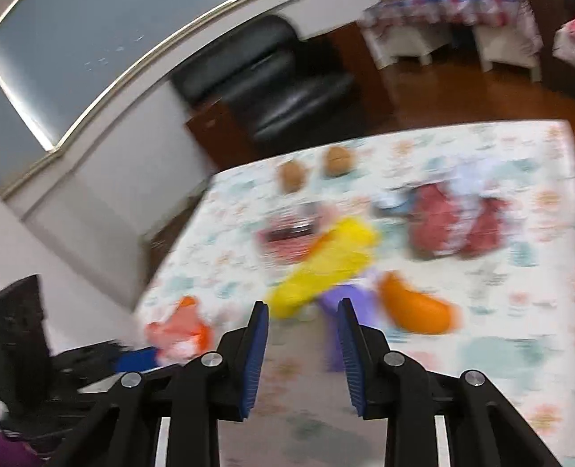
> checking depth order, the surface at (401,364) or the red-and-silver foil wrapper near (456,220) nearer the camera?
surface at (401,364)
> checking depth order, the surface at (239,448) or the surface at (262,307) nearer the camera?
surface at (262,307)
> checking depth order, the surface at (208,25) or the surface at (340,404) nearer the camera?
surface at (340,404)
